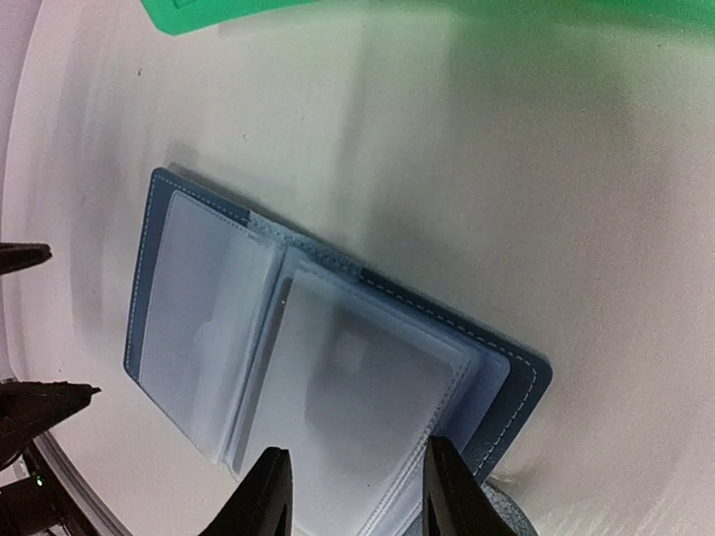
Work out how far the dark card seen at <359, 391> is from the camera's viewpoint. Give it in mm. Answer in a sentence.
The depth at the dark card seen at <359, 391> is 104mm.
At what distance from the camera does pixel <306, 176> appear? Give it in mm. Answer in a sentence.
The depth at pixel <306, 176> is 116mm.
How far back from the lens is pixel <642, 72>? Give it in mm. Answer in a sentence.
The z-distance from the camera to pixel <642, 72> is 68mm.
